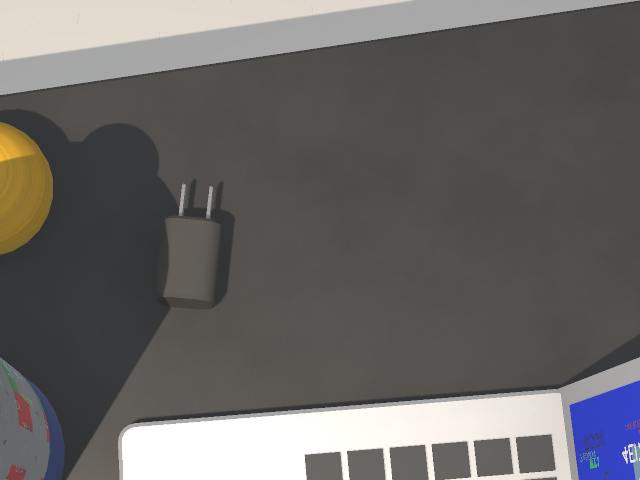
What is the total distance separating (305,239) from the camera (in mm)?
667

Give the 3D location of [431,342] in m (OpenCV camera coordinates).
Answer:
(0.052, 0.048, 0.656)

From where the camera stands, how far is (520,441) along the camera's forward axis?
0.633 metres

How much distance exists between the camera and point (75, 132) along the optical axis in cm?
67.8

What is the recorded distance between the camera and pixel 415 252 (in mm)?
666

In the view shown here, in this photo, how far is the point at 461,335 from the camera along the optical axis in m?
0.657

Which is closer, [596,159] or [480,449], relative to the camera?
[480,449]

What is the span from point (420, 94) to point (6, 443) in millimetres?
277

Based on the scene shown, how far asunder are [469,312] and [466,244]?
0.033 m

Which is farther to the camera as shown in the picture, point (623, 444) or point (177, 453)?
point (177, 453)

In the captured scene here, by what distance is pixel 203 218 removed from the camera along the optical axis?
643 millimetres

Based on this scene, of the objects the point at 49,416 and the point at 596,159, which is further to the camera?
the point at 596,159

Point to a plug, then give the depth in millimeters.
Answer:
(189, 259), 637 millimeters

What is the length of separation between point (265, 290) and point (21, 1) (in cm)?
81.1

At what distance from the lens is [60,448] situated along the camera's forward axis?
63.1cm

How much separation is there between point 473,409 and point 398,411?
0.111 ft

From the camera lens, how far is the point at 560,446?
633mm

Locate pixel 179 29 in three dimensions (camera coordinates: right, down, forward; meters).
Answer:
(-0.137, -0.205, 1.378)
